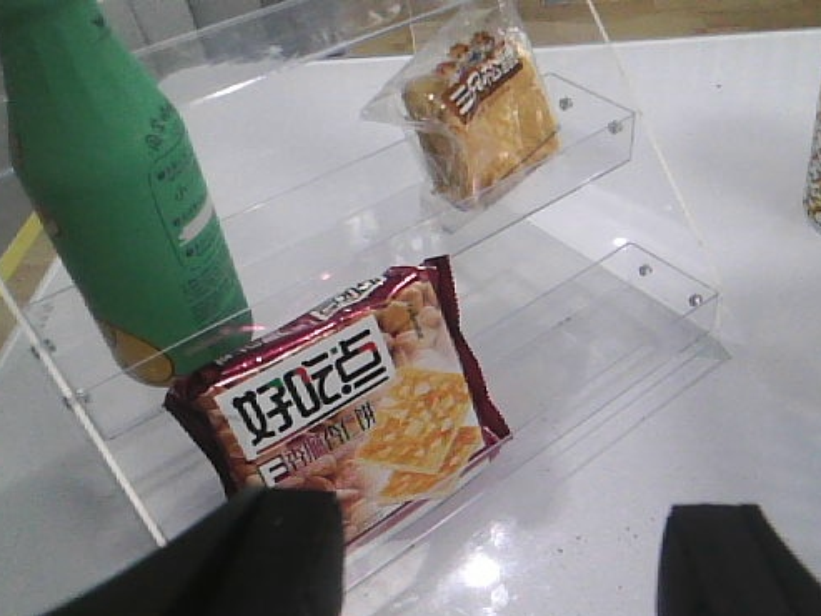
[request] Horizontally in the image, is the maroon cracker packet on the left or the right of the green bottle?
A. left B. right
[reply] B
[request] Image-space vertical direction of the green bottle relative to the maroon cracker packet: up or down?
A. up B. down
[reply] A
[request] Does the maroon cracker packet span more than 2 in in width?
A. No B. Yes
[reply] B
